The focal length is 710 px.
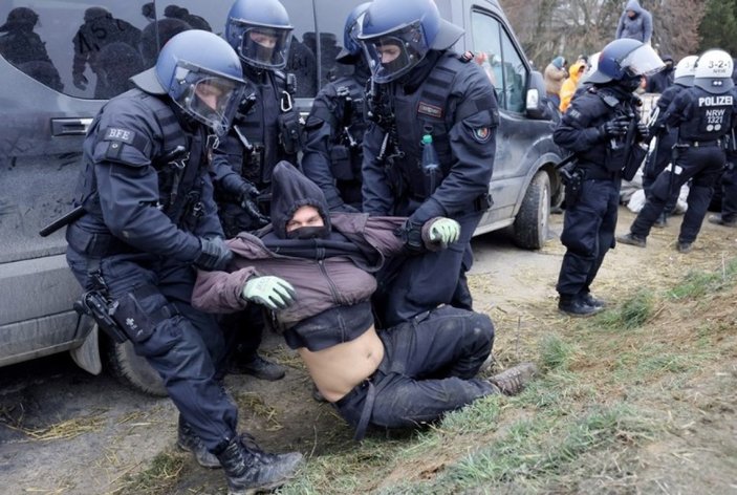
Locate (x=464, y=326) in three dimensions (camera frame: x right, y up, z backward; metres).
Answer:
(0.46, -0.38, -3.43)

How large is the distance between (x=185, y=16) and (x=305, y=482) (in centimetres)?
247

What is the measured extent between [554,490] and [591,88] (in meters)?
3.47

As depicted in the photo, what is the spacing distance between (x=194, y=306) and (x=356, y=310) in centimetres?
73

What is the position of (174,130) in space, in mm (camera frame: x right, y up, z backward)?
(-828, 499, -3053)

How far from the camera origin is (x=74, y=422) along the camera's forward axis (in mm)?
3871

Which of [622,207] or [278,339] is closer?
[278,339]

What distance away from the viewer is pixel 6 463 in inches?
138

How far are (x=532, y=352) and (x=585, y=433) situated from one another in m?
1.94

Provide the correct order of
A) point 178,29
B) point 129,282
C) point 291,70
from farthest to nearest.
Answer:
point 291,70, point 178,29, point 129,282

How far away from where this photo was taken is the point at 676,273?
21.4ft

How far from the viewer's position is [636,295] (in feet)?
16.6

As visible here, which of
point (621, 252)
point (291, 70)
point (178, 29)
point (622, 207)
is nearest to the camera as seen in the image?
point (178, 29)

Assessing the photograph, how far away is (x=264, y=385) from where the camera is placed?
14.1ft

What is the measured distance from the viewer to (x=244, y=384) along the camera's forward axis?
14.1ft

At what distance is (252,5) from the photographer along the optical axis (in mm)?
3785

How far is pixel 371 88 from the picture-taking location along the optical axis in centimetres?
381

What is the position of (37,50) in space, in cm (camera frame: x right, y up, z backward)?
(-151, 90, -327)

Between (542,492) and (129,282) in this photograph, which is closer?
(542,492)

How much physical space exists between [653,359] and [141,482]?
8.13 ft

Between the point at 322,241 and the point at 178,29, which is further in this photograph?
the point at 178,29

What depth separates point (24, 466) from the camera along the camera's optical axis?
11.4 ft

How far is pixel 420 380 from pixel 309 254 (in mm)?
834
